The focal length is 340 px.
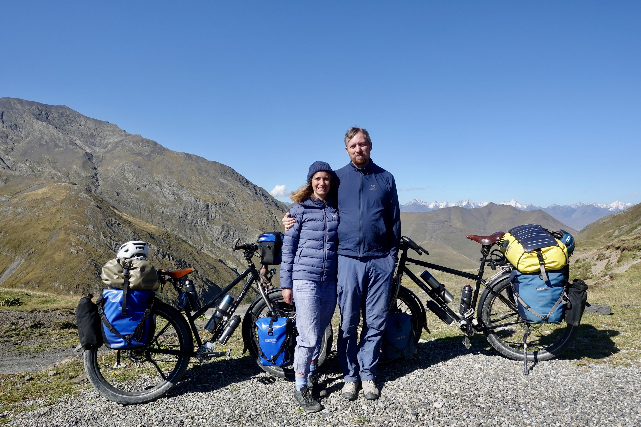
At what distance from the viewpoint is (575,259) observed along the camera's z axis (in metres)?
34.5

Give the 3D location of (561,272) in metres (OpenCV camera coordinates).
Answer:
(3.73, 0.91, 5.25)

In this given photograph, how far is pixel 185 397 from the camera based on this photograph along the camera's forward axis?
16.0 feet

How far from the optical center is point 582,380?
477 centimetres

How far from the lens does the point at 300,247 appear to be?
470 centimetres

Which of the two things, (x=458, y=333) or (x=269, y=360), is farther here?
(x=458, y=333)

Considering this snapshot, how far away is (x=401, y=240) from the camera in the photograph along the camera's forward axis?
565cm

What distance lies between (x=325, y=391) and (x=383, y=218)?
2608mm

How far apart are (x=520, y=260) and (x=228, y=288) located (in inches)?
182

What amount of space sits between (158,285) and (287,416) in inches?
102

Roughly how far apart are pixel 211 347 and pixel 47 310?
15256 millimetres

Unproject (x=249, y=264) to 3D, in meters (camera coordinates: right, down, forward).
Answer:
(-1.20, 0.87, 5.73)

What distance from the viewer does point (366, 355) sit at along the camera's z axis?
15.9ft

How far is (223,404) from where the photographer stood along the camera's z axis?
461 cm

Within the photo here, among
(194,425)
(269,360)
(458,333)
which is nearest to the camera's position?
(194,425)

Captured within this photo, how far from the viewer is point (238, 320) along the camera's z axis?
535 cm

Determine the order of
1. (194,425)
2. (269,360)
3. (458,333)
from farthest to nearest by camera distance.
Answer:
(458,333) > (269,360) > (194,425)

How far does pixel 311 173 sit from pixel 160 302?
9.72ft

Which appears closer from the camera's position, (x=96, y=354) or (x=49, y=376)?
(x=96, y=354)

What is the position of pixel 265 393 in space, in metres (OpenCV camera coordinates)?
(-0.79, 2.59, 4.88)

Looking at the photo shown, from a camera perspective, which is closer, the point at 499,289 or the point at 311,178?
the point at 311,178

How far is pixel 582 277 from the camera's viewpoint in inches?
1067

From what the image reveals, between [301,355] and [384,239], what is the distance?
195 cm
